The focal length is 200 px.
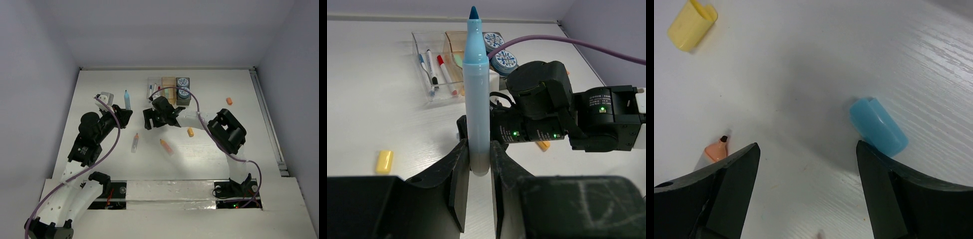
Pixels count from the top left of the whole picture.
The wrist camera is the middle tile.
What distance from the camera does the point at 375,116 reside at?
0.387 m

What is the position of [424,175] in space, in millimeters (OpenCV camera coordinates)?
(-26, 22, 80)

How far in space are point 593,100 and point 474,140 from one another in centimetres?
19.2

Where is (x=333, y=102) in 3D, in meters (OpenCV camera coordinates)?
(-0.298, -0.038, 0.373)

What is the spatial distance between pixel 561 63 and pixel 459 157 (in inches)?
7.32

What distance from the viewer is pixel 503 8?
0.707 meters

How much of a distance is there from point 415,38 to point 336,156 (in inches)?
12.63

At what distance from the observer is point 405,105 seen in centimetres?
42.1

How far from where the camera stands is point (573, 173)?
488 mm

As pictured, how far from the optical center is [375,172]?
1.115 ft

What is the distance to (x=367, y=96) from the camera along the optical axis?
402mm

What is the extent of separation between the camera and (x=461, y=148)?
0.121 m

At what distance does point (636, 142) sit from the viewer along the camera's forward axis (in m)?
0.234

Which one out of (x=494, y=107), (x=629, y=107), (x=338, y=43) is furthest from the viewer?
(x=338, y=43)

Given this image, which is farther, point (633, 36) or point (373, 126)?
point (633, 36)

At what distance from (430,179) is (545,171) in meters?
0.430

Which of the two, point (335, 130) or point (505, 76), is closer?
point (335, 130)
